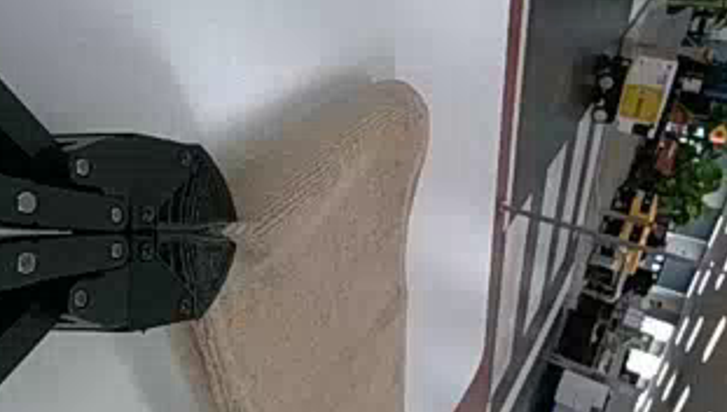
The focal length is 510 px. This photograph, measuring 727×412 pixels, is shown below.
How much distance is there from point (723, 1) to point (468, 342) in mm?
8569

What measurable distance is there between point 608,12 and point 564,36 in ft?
4.83

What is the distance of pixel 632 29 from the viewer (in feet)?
19.79

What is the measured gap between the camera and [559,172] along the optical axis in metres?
4.84

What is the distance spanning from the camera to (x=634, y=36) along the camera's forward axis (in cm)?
602.4

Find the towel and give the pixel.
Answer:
(316, 291)

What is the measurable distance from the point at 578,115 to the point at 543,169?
984 mm

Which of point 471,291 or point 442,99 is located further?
point 471,291

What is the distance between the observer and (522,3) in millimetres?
2845

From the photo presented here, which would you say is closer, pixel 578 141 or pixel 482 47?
pixel 482 47

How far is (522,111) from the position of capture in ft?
11.07

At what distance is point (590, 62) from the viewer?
4.67m

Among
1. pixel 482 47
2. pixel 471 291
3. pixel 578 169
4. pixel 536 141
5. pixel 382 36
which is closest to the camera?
pixel 382 36

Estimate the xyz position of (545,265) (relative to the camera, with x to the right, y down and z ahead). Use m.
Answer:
(2.038, 0.666, 5.490)

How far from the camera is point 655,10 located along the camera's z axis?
678.7cm

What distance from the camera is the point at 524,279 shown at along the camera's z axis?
4778mm

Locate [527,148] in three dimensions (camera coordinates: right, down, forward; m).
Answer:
(1.211, -0.423, 3.685)

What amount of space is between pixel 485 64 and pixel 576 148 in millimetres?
5205
